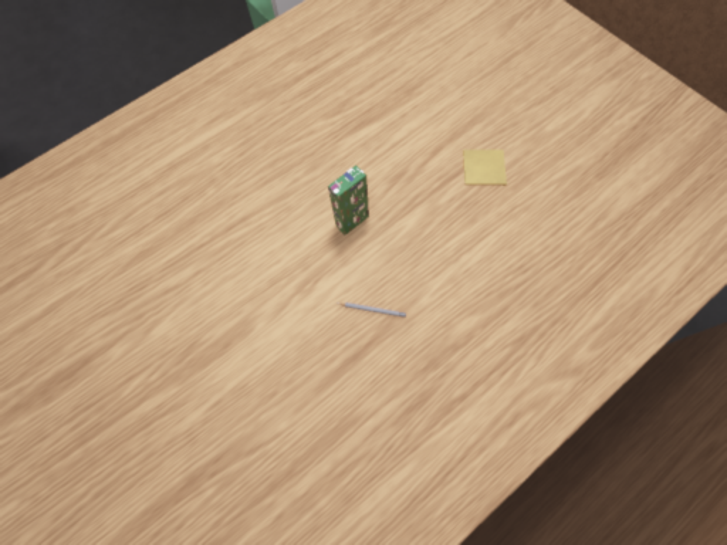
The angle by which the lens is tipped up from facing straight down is 22 deg.
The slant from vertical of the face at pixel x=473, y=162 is 90 deg.
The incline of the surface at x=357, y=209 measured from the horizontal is 90 deg.
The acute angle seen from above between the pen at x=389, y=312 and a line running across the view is 11 deg.
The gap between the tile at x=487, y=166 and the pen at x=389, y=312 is 27 cm.
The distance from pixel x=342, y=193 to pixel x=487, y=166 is 31 cm.
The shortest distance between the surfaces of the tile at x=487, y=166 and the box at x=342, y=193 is 19 cm.
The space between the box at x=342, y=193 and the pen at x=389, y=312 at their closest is 13 cm.
